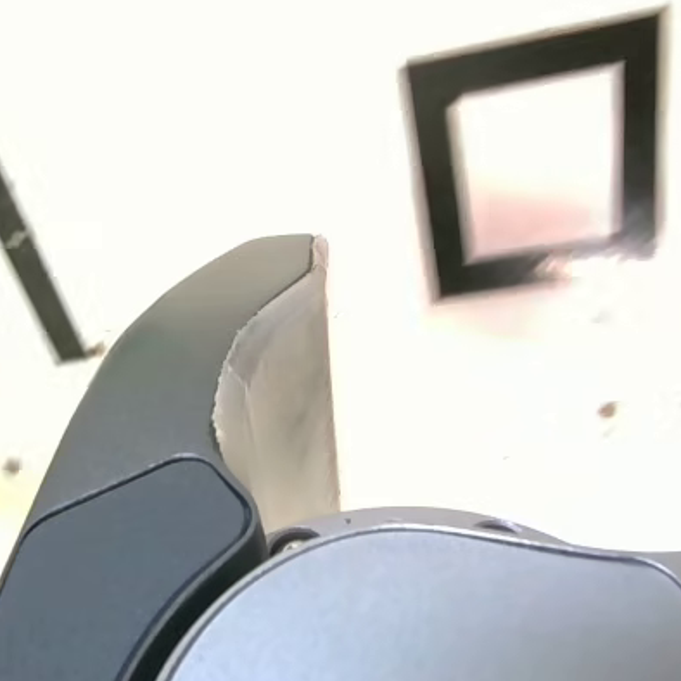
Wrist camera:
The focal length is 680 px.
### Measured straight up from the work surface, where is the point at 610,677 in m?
0.239 metres

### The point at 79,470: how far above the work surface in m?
0.215 metres

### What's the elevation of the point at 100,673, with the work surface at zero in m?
0.236 metres

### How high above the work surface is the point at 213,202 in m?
0.000 metres

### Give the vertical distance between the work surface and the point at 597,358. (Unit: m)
0.000 metres

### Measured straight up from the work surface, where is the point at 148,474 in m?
0.216 metres

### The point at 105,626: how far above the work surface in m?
0.232 metres

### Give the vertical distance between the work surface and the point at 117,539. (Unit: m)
0.224 metres

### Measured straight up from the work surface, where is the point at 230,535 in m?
0.224 metres

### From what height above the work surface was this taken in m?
0.268 metres

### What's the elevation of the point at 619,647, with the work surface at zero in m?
0.237 metres

